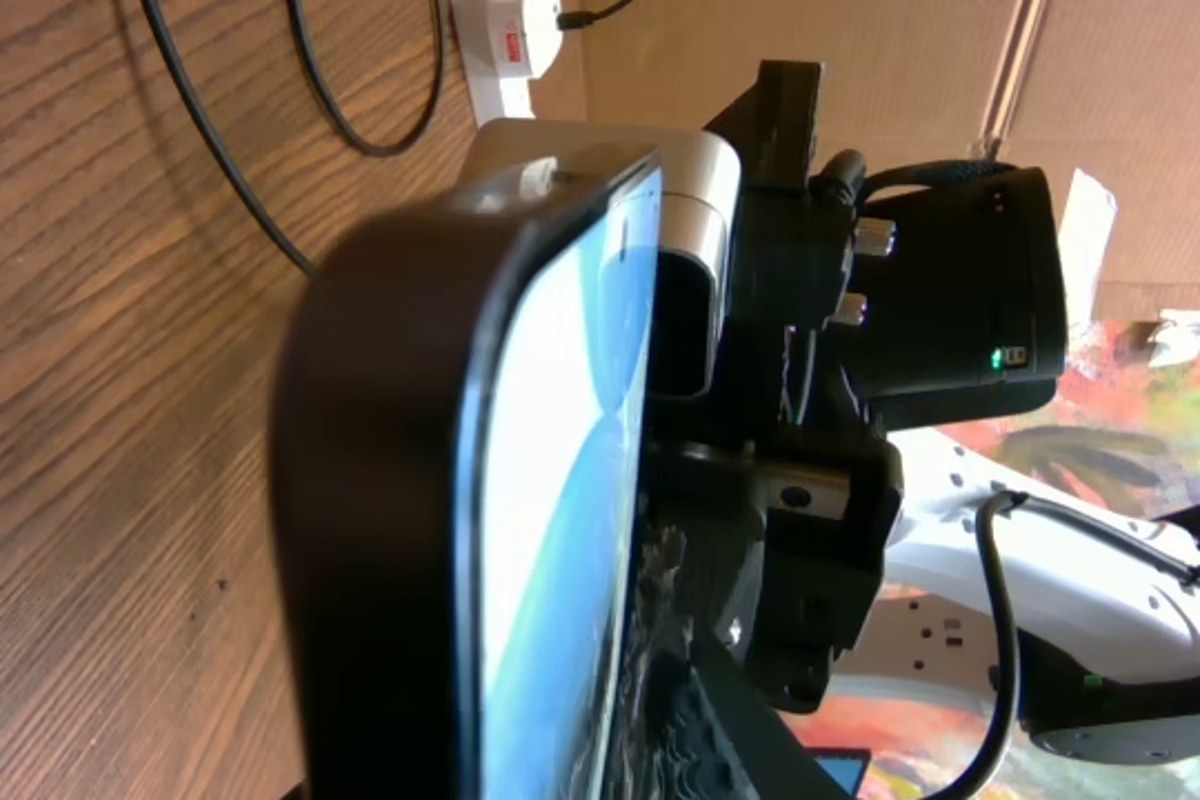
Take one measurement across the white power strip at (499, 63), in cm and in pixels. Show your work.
Actual size ≈ 5.7 cm
Edge pixels: (463, 63), (550, 63)
Size in the image = 550 − 463 = 87 px
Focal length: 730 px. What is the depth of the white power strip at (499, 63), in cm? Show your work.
Distance from the camera = focal length × actual size ÷ size in the image = 730 × 5.7 ÷ 87 = 47.8 cm
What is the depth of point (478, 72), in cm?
47.3
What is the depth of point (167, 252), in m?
0.241
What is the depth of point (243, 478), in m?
0.289
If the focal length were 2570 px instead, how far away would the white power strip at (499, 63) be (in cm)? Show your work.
Distance from the camera = focal length × actual size ÷ size in the image = 2570 × 5.7 ÷ 87 = 168.4 cm
